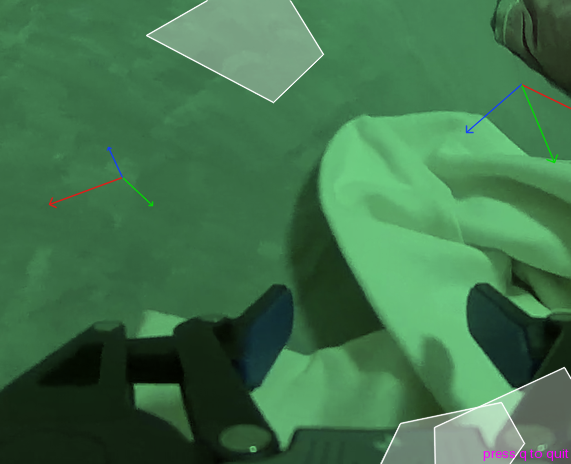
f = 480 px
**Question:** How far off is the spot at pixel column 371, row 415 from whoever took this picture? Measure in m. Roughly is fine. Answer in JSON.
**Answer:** {"answer_m": 0.17}

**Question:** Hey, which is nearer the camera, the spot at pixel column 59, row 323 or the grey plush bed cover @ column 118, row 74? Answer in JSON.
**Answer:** {"answer": "spot at pixel column 59, row 323"}

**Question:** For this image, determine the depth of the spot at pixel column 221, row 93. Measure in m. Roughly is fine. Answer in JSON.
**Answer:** {"answer_m": 0.28}

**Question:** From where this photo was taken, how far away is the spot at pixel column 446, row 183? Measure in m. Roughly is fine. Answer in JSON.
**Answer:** {"answer_m": 0.23}

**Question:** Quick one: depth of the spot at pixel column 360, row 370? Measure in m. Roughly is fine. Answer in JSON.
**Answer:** {"answer_m": 0.18}

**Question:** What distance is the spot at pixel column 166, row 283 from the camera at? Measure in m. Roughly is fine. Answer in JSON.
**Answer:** {"answer_m": 0.20}

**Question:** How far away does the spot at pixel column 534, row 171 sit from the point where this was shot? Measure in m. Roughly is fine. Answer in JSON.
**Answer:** {"answer_m": 0.20}

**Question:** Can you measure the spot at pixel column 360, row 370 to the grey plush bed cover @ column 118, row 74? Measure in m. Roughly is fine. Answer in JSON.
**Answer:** {"answer_m": 0.21}

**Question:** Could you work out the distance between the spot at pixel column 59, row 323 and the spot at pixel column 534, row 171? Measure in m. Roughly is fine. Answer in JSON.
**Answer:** {"answer_m": 0.22}

